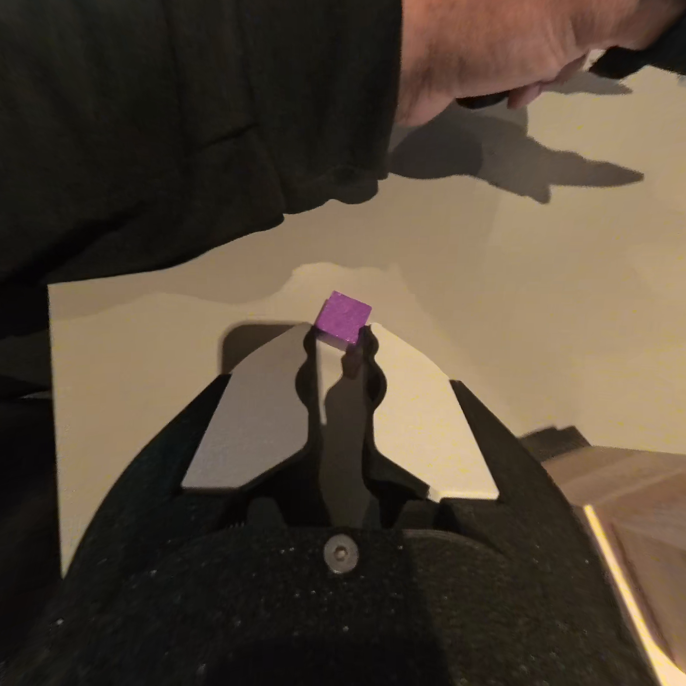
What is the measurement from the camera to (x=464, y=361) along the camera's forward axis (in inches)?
6.12

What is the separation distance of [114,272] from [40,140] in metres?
0.06

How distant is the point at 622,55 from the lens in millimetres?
117

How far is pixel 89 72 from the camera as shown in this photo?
0.10 metres

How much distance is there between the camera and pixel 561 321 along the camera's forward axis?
16.3 centimetres

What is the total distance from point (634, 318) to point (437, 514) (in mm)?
179

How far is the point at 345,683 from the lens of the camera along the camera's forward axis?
3.6 cm

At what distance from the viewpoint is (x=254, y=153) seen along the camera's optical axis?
0.13m

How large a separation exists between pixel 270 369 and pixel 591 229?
0.669ft

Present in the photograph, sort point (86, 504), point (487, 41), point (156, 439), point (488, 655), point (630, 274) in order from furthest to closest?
1. point (630, 274)
2. point (86, 504)
3. point (487, 41)
4. point (156, 439)
5. point (488, 655)

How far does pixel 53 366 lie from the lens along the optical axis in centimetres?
14.6

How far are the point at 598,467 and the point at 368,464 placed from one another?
0.11 meters

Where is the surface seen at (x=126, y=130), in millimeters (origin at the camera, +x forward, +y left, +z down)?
(113, 83, -81)

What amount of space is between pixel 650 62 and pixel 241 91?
0.15 meters

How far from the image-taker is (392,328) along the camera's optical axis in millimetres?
158

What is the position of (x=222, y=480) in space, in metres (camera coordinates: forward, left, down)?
(0.062, 0.026, 0.029)

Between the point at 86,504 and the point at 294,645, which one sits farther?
the point at 86,504

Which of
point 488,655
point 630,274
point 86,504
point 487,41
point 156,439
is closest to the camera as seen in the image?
point 488,655

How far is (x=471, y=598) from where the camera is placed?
0.143 ft

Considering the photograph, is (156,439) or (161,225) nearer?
(156,439)

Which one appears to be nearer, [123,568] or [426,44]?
[123,568]

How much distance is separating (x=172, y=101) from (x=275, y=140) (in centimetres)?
3.9

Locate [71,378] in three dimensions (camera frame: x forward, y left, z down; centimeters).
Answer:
(14.5, 13.4, 1.8)
